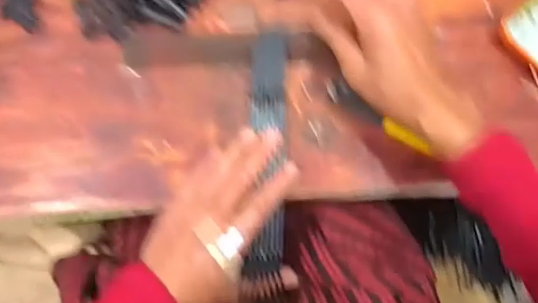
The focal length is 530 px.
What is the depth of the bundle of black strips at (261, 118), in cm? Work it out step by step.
Edges: (272, 31), (263, 274)
Physical size ≈ 21.9 cm
Size in pixels = sqrt((272 - 263)^2 + (274 - 31)^2) = 243 px
Distance from the camera = focal length * physical size / size in pixels = 530 * 21.9 / 243 = 47.8 cm
